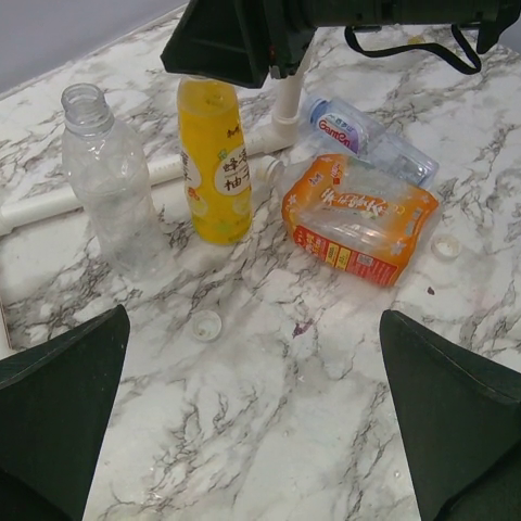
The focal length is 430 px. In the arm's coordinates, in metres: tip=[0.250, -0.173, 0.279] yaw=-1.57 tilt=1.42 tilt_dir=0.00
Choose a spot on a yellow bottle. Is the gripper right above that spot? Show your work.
Yellow bottle: pixel (215, 156)
Spot straight below the gripper: (251, 441)
Gap right in the picture ≈ -0.037 m
Gap up in the picture ≈ 0.203 m
Picture right, in the arm's axes = (cos(yaw), sin(yaw)) = (cos(-1.57), sin(-1.57)) = (0.001, -1.000)
Picture up, in the arm's axes = (-sin(yaw), cos(yaw)) = (1.000, 0.001)
Move = gap right × picture right + gap up × picture up = -0.037 × (0.001, -1.000) + 0.203 × (1.000, 0.001) = (0.203, 0.037) m
Goal = tip + move = (0.250, -0.173) + (0.203, 0.037) = (0.453, -0.136) m
Distance to move = √(0.203² + 0.037²) = 0.206 m
Lined up (within 0.02 m)? 0.206 ≥ 0.02, so no
